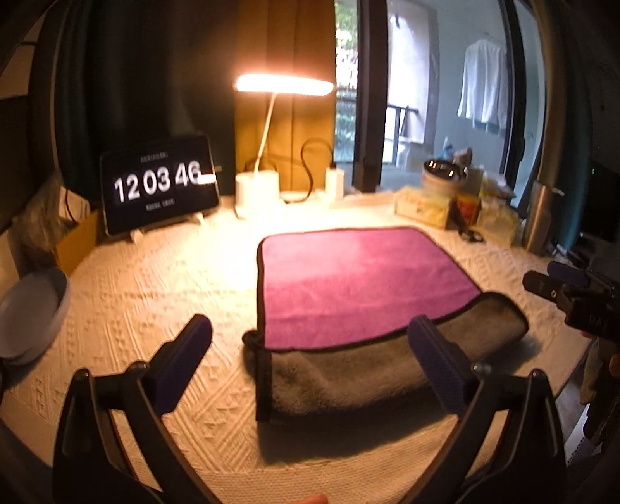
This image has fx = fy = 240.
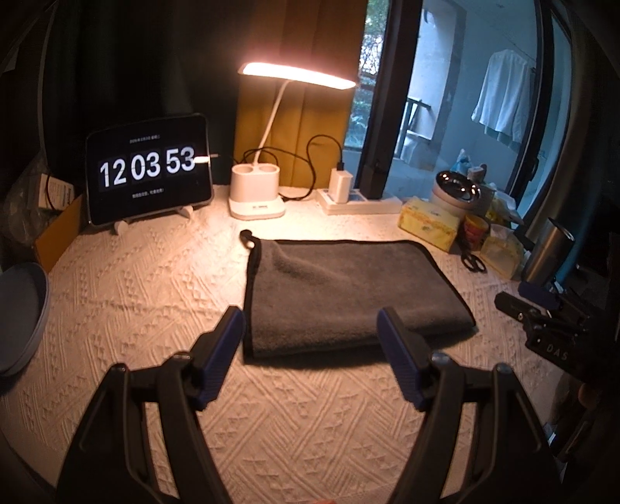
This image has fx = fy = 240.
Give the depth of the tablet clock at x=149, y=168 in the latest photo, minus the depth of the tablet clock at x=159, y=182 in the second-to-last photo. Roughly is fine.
-0.06m.
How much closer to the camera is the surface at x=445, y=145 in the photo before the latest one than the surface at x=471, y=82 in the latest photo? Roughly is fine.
0.82m.
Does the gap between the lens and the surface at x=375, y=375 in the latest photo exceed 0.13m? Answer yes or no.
Yes.
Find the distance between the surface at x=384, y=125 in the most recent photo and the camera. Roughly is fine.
0.55m.
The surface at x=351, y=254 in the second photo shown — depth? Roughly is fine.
0.35m.
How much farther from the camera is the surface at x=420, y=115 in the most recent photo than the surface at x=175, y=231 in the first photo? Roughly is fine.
1.55m.
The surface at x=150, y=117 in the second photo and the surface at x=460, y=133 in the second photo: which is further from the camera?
The surface at x=460, y=133 in the second photo.
